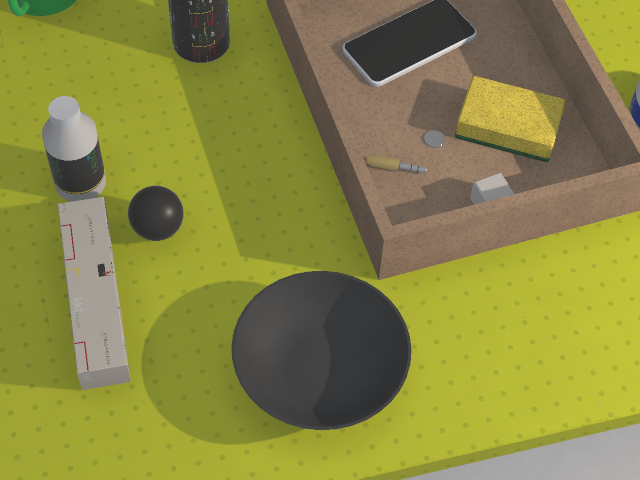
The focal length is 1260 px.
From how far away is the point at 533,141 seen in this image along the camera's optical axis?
4.440 ft

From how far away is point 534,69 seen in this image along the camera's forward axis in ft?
4.751

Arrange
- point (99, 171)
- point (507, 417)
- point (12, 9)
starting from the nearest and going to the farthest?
point (507, 417) < point (99, 171) < point (12, 9)

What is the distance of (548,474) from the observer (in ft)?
7.147

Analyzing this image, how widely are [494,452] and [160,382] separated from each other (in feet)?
1.076

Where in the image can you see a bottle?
[73,151]

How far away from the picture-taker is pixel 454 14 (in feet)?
4.857

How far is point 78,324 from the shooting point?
121.3 centimetres

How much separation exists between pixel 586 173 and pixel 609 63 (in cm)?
16.6

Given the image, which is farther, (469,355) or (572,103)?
(572,103)

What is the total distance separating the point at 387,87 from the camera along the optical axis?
4.685 ft

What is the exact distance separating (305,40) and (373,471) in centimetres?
47.6

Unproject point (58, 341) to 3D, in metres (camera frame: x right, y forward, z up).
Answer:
(-0.257, 1.244, -0.100)

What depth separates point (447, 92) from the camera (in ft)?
4.679

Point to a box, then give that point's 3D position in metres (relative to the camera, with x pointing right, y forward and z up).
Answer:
(93, 294), at (-0.221, 1.232, -0.053)

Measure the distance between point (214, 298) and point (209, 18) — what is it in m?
0.320

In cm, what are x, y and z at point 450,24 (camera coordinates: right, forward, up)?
(15.2, 147.2, 25.1)

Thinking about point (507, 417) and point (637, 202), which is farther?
point (637, 202)

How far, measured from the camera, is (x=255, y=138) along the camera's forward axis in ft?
4.552
